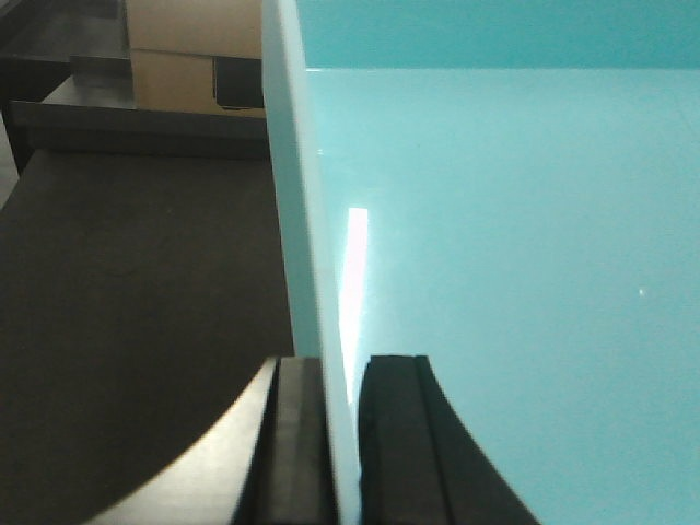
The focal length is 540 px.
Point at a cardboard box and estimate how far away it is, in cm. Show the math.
Pixel: (171, 81)
Edge pixels: (195, 112), (200, 56)
Size in the image = sqrt((200 - 195)**2 + (112 - 56)**2) = 56 px
Physical size ~ 7.7 cm
Distance from the camera = focal length * physical size / size in the image = 540 * 7.7 / 56 = 74.2 cm
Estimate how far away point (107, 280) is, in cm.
67.1
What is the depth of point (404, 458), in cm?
7.8
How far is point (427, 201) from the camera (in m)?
0.225
